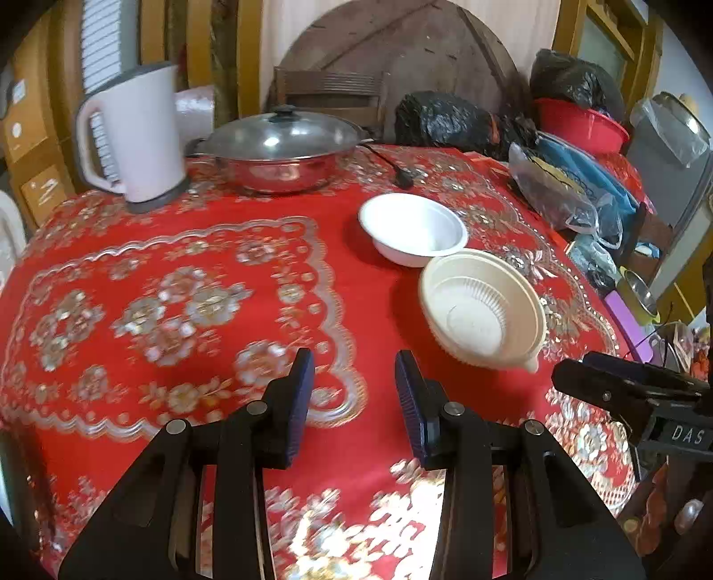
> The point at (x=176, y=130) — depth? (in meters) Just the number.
0.326
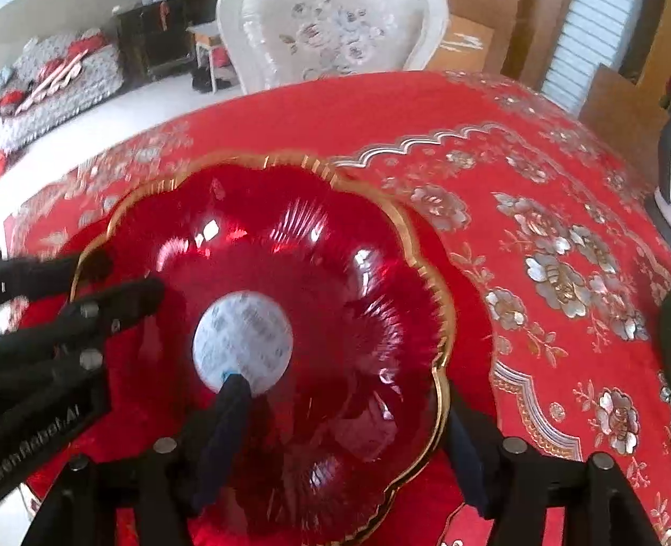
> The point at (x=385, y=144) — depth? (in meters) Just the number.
0.268
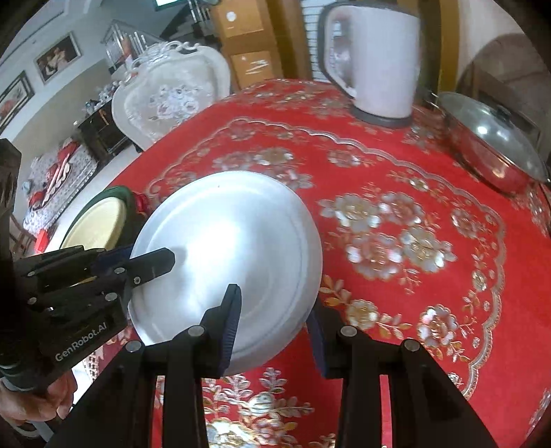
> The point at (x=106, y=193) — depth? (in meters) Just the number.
0.234
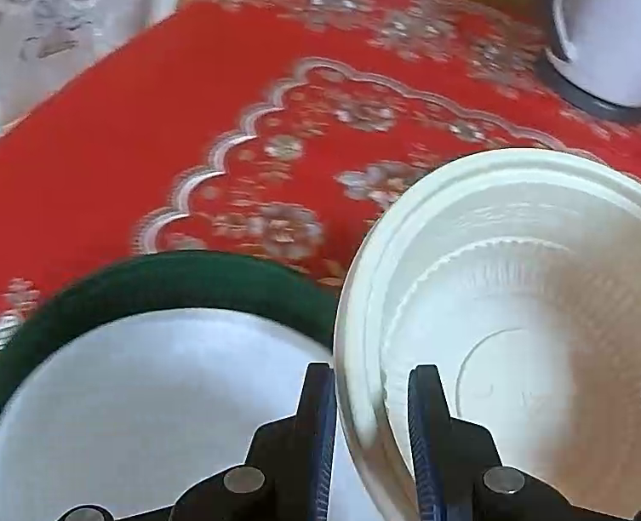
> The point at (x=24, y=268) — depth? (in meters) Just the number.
0.287
